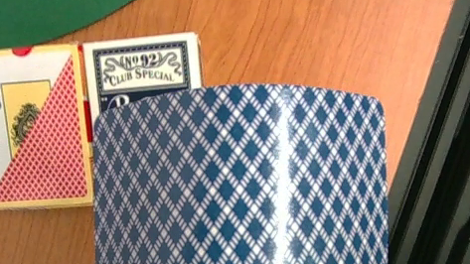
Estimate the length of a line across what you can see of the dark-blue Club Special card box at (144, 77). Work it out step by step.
Physical size ≈ 6.5 cm
Opposite edges: (87, 84), (201, 71)
Size in pixels = √((201 − 87)² + (84 − 71)²) = 115 px
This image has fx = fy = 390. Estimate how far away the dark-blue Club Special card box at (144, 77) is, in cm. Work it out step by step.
Distance from the camera = focal length × physical size ÷ size in pixels = 390 × 6.5 ÷ 115 = 22.0 cm
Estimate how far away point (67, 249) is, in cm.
24.8
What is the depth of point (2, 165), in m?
0.224
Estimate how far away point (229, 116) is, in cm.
6.0
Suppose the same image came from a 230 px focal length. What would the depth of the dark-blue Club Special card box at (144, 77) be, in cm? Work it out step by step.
Distance from the camera = focal length × physical size ÷ size in pixels = 230 × 6.5 ÷ 115 = 13.0 cm
